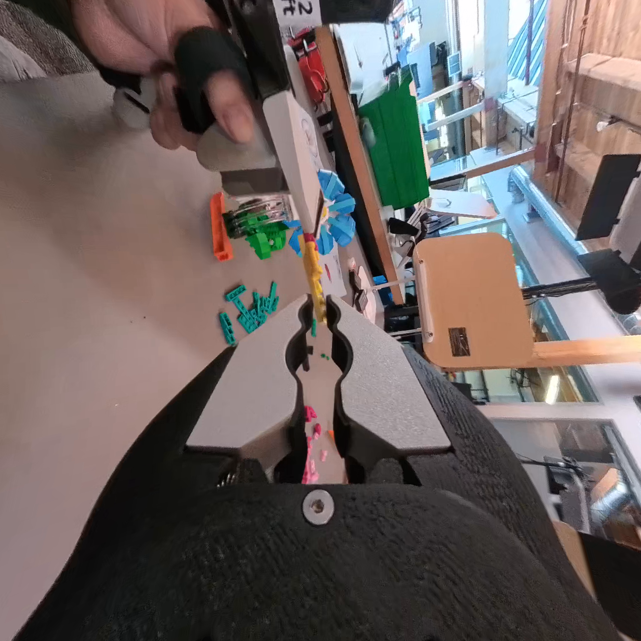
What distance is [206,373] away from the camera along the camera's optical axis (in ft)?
0.28

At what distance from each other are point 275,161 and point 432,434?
5.65 inches

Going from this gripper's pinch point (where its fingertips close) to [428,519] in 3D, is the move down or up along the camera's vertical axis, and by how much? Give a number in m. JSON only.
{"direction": "down", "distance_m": 0.049}

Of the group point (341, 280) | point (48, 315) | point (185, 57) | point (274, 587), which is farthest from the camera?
point (341, 280)

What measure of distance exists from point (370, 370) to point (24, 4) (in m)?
0.26

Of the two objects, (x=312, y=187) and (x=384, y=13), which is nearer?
(x=312, y=187)

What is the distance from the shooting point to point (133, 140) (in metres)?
0.22

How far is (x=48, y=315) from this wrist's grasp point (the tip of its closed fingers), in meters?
0.16

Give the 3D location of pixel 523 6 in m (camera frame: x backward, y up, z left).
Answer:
(-4.372, 5.110, -3.297)

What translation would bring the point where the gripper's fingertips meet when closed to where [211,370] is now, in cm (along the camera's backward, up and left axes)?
(6.7, -3.0, 3.5)

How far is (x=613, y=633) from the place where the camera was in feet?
0.13

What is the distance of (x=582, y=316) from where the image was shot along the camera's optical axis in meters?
3.93

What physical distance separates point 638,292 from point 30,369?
119.9cm

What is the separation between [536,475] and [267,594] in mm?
4301

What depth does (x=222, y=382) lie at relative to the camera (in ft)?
0.27

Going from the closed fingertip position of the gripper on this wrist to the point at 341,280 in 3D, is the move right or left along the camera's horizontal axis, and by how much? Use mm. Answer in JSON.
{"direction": "right", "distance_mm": 48}

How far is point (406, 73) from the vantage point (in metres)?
0.64

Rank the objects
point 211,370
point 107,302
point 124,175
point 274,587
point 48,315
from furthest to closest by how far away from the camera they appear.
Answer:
point 124,175, point 107,302, point 48,315, point 211,370, point 274,587

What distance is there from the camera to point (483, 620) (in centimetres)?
3.8

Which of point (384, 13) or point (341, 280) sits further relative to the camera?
point (341, 280)

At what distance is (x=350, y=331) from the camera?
104 millimetres

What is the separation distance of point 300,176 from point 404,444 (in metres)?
0.13

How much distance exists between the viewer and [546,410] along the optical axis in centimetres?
336.9

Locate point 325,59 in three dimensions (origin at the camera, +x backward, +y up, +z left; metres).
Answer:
(-0.544, 0.527, -0.009)

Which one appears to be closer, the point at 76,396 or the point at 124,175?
the point at 76,396

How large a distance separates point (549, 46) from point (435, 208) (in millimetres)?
5778

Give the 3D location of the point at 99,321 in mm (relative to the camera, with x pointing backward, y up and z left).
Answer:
(-180, -1, 148)
